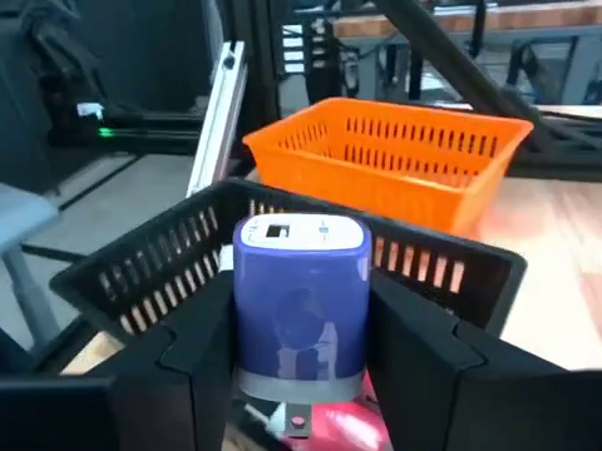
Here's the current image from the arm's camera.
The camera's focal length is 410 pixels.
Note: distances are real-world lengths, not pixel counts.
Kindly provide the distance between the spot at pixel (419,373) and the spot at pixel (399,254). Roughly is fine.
roughly 5 inches

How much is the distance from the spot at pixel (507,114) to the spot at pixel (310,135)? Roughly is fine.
roughly 6 inches

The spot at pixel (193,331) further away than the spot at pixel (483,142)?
no

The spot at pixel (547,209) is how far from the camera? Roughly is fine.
roughly 11 inches

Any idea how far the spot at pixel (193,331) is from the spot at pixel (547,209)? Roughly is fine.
roughly 11 inches

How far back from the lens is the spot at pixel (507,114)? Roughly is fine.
roughly 12 inches

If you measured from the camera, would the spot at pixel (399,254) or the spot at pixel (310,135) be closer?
the spot at pixel (399,254)

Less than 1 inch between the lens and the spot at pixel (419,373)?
no

